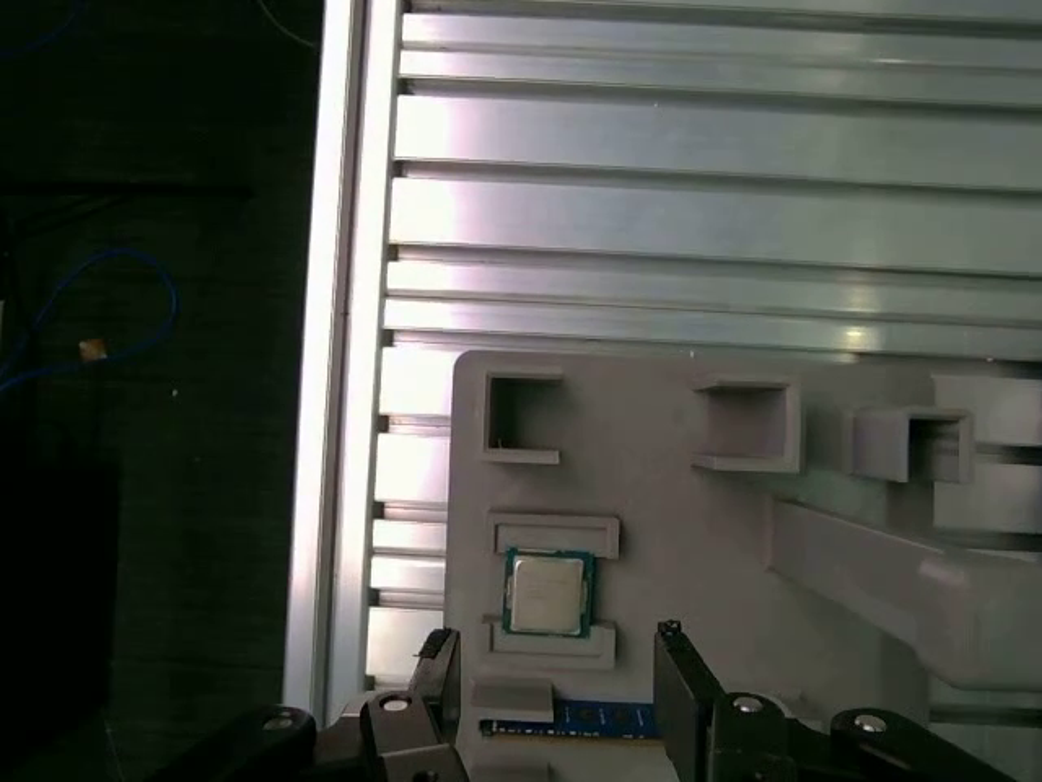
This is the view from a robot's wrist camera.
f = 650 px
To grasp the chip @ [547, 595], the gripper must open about 0.037 metres.
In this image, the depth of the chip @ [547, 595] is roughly 0.273 metres.
